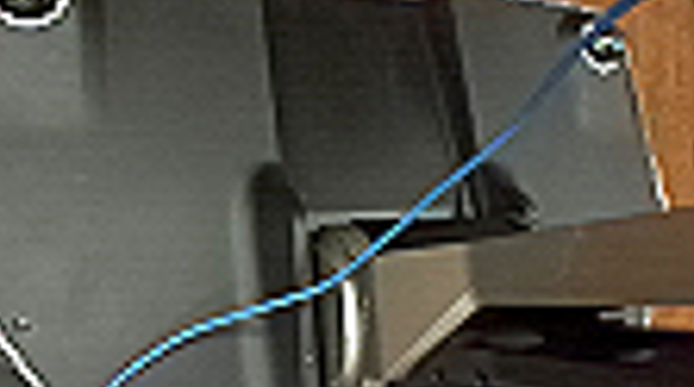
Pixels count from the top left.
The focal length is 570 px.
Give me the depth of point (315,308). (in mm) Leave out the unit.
378

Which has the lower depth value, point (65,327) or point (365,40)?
point (65,327)

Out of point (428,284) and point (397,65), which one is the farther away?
point (397,65)

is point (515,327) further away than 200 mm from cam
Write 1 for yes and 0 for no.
1

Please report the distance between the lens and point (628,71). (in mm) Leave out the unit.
627

